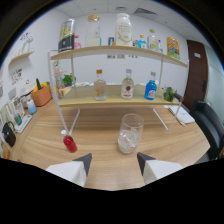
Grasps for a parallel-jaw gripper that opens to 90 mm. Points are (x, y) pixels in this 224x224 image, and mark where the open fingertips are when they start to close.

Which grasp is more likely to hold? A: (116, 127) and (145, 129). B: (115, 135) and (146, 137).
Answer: A

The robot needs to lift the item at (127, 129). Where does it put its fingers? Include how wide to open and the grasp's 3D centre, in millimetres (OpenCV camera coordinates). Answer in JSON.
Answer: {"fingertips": [[117, 125], [145, 130]], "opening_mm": 84, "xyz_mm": [57, 46, 247]}

